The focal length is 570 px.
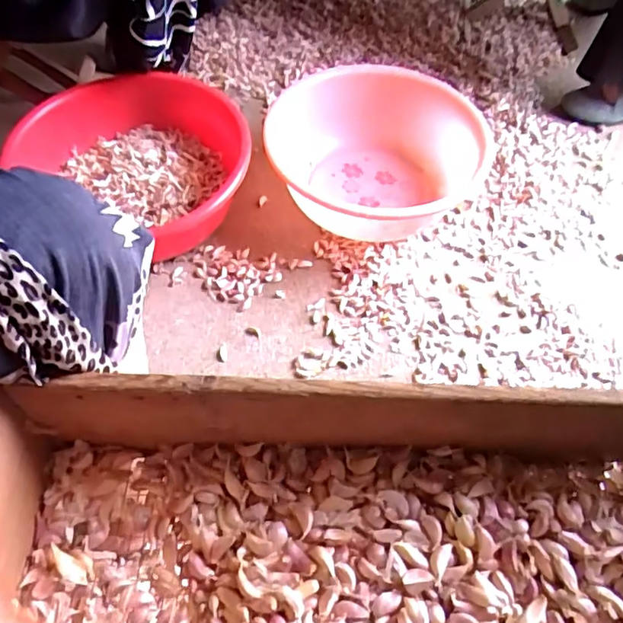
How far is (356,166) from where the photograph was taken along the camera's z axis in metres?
1.026

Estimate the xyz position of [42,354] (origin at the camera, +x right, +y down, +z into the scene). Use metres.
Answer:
(-0.155, 0.025, 0.325)

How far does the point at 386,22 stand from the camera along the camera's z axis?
1280 mm

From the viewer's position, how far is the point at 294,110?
3.339ft

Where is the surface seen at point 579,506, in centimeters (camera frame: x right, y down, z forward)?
(18.0, 13.1, 37.9)

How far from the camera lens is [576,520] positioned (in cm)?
37.2

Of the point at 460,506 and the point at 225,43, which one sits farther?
the point at 225,43

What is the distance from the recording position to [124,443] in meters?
0.414

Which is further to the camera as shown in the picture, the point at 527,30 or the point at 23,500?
the point at 527,30

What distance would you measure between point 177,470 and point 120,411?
6.8cm

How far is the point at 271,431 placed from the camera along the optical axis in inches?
15.05

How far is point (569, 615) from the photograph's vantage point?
0.348 metres

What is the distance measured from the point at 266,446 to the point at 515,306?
1.996ft

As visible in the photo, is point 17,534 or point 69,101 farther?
point 69,101

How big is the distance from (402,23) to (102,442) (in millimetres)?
1189

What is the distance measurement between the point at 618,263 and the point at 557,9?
71.0 centimetres

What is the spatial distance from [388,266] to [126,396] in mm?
622

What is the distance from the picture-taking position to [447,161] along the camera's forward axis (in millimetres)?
1019

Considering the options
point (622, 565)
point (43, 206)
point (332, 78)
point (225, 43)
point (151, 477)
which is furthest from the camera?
point (225, 43)

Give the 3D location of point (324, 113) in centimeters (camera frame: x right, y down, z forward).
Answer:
(2.6, -38.0, 108.7)

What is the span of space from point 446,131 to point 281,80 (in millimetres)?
412

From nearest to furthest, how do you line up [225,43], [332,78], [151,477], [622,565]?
[622,565] → [151,477] → [332,78] → [225,43]

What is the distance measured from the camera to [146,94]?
101.9cm
